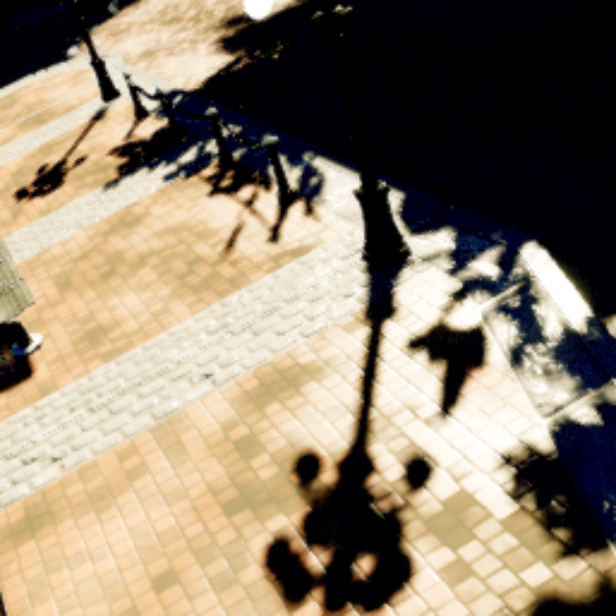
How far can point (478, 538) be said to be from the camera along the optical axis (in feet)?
18.0

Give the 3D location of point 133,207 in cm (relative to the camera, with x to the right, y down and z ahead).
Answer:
(-273, -153, 1163)

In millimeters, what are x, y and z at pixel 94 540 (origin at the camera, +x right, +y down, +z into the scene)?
(-1826, 1995, 6223)

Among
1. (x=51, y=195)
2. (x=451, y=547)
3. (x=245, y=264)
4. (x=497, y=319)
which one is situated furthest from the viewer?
(x=51, y=195)

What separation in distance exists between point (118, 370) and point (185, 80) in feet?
32.7

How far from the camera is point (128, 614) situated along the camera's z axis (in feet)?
18.2

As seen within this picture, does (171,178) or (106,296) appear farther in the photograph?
(171,178)

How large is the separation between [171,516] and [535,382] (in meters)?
3.14

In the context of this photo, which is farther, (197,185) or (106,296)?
(197,185)

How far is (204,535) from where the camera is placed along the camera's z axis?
19.7 feet

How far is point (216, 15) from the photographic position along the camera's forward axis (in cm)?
2005

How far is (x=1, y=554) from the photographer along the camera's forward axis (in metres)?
6.34

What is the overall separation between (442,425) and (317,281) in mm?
2642

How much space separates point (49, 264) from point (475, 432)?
7.00 metres

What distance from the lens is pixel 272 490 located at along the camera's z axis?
6.26 meters

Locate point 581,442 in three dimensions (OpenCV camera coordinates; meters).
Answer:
(1.91, 0.99, 5.97)

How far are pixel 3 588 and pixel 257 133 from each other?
8.43m

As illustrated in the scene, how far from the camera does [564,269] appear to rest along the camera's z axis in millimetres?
7906

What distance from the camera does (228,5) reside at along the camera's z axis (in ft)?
67.1

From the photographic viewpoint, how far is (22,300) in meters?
8.84

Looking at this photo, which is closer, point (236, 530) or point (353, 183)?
point (236, 530)

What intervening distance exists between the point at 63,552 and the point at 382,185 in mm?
4693

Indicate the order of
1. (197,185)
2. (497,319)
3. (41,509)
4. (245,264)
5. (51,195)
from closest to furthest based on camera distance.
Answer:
(41,509) → (497,319) → (245,264) → (197,185) → (51,195)
